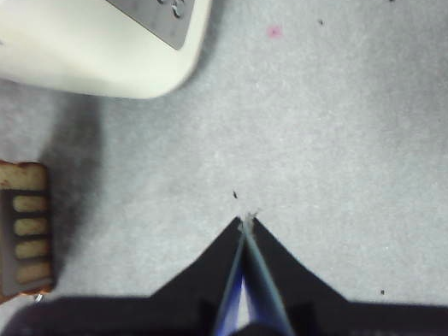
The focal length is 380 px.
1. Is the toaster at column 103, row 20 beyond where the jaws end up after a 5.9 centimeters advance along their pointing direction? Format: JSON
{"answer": true}
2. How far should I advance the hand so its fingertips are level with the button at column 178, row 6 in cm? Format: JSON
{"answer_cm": 16.1}
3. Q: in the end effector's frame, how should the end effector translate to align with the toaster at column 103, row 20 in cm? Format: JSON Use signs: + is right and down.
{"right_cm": -7.9, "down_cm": -6.2}
